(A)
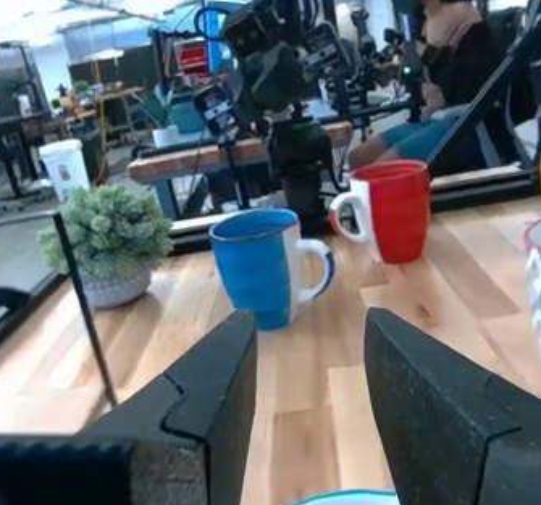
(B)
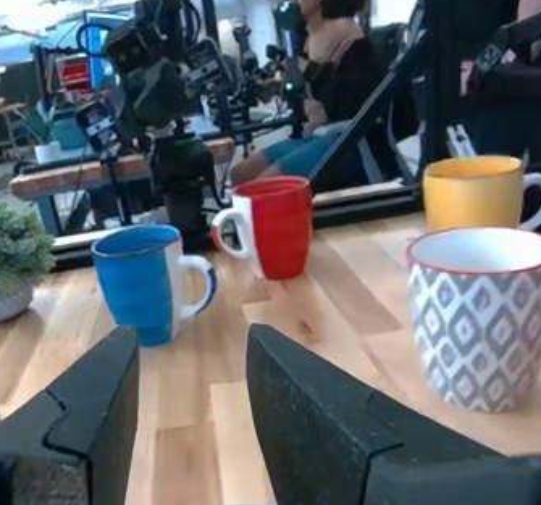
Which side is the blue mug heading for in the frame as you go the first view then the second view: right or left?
left
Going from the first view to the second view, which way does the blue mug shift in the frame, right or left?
left
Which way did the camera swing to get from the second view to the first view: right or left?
left
